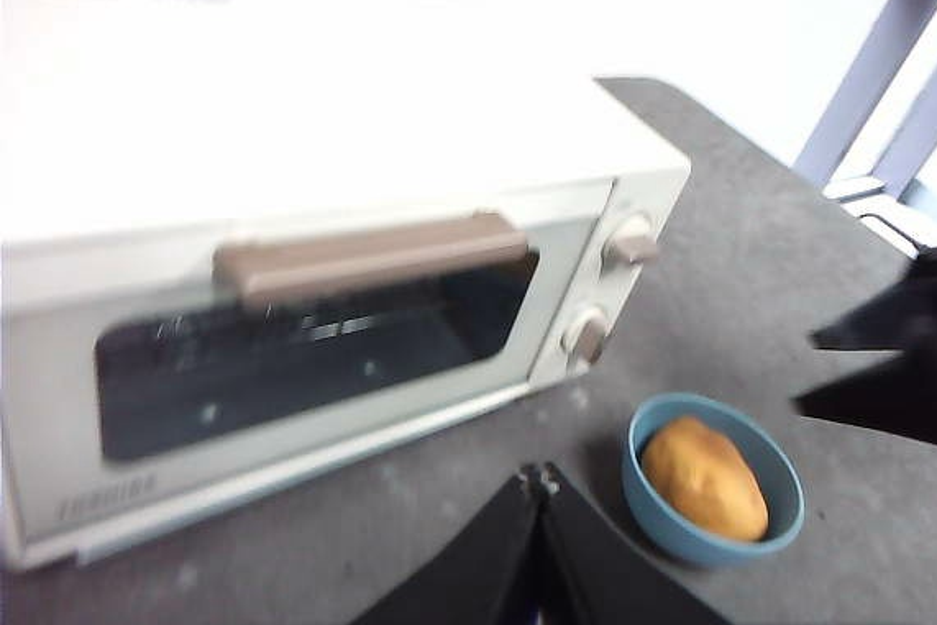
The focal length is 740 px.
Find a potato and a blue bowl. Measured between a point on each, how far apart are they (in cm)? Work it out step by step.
Potato: pixel (694, 466), depth ≈ 47.7 cm
Blue bowl: pixel (665, 525), depth ≈ 45.9 cm
Gap in the image plane ≈ 4.0 cm
Depth gap = 47.7 - 45.9 = 1.8 cm
Distance = √(gap in the image plane² + depth gap²) = √(4.0² + 1.8²) = 4.4 cm
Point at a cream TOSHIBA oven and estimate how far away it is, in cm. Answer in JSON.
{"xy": [315, 225], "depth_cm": 30.4}
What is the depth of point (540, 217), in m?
0.393
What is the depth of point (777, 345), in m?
0.722
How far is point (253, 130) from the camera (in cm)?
32.3
